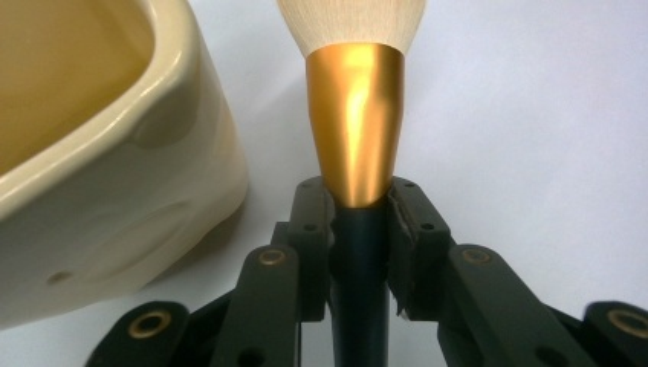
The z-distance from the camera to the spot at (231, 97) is 16.2cm.
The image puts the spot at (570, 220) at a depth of 17.3cm.
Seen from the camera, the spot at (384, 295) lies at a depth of 9.4cm.
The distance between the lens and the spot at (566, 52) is 19.4cm.
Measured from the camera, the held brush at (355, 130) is 8.8cm away.
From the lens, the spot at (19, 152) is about 12.8cm away.
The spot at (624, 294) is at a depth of 16.9cm.
